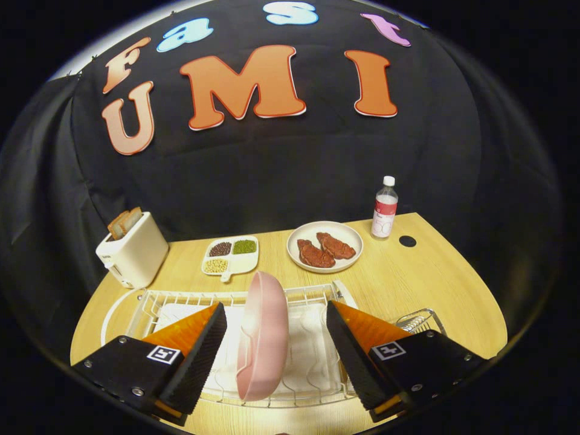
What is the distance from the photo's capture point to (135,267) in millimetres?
353

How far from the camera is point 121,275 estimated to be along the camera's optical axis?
336 millimetres

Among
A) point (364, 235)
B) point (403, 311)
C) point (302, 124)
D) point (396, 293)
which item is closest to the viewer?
point (403, 311)

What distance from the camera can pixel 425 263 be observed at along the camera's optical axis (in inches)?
15.71

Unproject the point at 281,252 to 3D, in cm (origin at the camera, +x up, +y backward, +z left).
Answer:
(-10.6, -51.8, 2.1)

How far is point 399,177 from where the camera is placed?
1.917 feet

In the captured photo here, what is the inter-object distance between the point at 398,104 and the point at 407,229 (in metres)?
0.457

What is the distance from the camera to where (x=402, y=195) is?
2.035 ft

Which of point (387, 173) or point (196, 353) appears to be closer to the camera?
point (196, 353)

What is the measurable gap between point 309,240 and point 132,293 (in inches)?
20.23

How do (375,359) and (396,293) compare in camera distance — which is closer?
(375,359)

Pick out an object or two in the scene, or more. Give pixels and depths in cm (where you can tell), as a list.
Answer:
- white wire dish rack (165, 300)
- small wire basket (421, 319)
- pink plate (263, 337)
- small bottle (384, 208): 45.7 cm

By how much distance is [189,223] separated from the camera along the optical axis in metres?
0.665

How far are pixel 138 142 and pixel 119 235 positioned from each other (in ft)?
1.246

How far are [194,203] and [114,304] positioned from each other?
1.508 feet

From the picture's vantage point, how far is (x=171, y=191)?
58.9 centimetres

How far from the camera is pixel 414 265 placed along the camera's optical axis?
1.312 ft

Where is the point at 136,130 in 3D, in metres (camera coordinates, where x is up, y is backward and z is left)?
(0.347, -0.449, 0.503)
